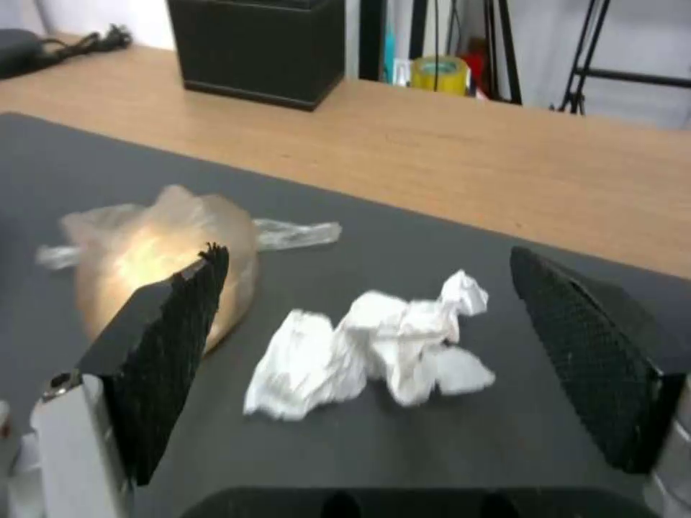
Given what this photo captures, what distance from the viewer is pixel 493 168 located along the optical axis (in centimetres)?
35.2

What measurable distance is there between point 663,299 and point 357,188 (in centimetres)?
23.7

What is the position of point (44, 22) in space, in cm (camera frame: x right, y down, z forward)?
(-58.2, -34.0, 67.1)

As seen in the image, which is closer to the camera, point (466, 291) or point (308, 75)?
point (466, 291)

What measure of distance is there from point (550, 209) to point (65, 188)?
1.457 ft

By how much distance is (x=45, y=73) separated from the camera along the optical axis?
527mm

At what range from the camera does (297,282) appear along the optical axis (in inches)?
9.86

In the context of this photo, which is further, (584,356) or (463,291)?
(463,291)

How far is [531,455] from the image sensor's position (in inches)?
6.88

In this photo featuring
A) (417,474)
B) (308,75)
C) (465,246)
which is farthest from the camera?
(308,75)

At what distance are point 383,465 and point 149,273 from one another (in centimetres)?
14.5

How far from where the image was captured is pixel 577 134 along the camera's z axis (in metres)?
0.402

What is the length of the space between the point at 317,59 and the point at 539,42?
2.368m

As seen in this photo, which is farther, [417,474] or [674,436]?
[417,474]

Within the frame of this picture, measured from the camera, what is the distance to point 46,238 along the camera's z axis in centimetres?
28.1

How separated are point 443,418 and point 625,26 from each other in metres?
2.672

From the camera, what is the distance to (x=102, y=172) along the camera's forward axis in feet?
1.126

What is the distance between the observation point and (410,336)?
18.6 centimetres

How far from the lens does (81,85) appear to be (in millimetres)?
494

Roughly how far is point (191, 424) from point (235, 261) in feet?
0.240

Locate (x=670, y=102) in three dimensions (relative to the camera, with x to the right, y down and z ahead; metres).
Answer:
(1.963, -0.704, 2.103)

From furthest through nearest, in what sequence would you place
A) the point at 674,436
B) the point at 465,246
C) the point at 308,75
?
the point at 308,75 > the point at 465,246 > the point at 674,436

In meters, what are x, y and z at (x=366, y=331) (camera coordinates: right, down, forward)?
(0.010, 0.029, 0.183)
